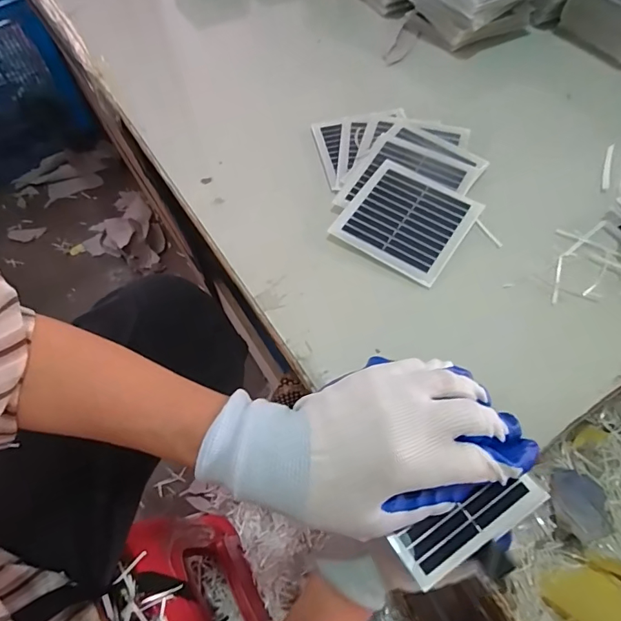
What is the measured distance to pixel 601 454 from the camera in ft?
2.385

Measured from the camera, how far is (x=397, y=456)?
22.6 cm

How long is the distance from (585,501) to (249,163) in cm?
79.1

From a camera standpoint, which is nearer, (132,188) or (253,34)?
(253,34)

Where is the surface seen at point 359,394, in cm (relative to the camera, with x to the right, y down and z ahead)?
(2.7, 4.6, 24.9)

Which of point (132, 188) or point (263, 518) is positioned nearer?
point (263, 518)

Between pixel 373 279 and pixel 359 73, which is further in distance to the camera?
pixel 359 73

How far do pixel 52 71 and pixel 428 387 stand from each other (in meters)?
1.740

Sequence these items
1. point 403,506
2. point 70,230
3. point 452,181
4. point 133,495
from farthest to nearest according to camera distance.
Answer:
point 70,230, point 133,495, point 452,181, point 403,506

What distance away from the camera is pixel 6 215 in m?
1.508

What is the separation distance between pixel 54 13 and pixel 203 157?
0.311 meters

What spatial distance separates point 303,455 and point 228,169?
71.6 cm

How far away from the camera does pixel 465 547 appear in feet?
0.810

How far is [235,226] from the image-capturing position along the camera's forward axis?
897 millimetres

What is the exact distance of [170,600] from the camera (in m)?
0.484

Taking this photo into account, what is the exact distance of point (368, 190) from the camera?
0.392 metres

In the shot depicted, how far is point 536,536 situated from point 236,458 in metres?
0.625

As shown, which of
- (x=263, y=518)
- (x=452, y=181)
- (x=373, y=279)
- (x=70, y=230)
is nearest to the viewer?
(x=373, y=279)

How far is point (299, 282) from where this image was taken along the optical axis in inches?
13.96

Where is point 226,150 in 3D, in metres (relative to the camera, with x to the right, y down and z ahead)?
(-0.162, -0.306, 0.854)

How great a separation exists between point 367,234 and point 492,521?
8.69 inches

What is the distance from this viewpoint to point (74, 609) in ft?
1.146

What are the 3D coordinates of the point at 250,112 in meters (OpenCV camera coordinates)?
(-0.110, -0.364, 0.823)
